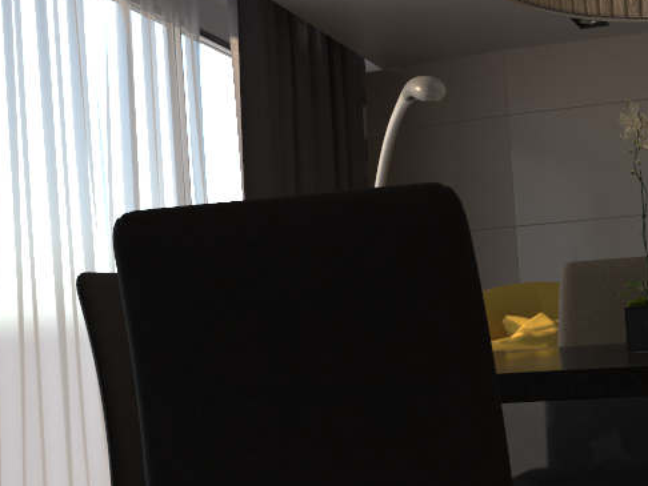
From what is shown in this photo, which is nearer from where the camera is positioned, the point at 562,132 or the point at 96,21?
the point at 96,21

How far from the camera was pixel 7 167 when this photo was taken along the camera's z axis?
4.78m

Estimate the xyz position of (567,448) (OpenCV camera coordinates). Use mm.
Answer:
(405, 347, 1940)

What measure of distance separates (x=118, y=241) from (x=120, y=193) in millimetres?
4420

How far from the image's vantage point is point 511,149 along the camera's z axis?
7.24 meters

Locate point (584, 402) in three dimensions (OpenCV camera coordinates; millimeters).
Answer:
(432, 269, 1929)

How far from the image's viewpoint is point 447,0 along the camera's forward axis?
6159mm

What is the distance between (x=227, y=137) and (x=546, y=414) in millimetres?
5115

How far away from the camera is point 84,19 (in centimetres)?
544

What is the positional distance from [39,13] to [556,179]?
3.28m

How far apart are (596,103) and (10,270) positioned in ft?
12.2

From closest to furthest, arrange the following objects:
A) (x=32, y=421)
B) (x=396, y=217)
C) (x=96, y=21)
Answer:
(x=396, y=217), (x=32, y=421), (x=96, y=21)

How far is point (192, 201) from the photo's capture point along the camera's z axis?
20.6ft

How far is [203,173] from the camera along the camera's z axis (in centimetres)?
629

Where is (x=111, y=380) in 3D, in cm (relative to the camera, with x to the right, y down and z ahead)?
(-36, 24, 216)

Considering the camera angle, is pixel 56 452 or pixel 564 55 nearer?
pixel 56 452

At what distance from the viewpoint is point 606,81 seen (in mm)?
7003

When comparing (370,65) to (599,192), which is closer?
(599,192)

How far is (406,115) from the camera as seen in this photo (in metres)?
7.68

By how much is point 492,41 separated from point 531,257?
1.33 metres

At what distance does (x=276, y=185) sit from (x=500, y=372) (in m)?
4.70

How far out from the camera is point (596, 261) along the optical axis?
2.92 m

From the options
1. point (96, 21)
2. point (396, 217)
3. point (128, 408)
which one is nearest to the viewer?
point (396, 217)
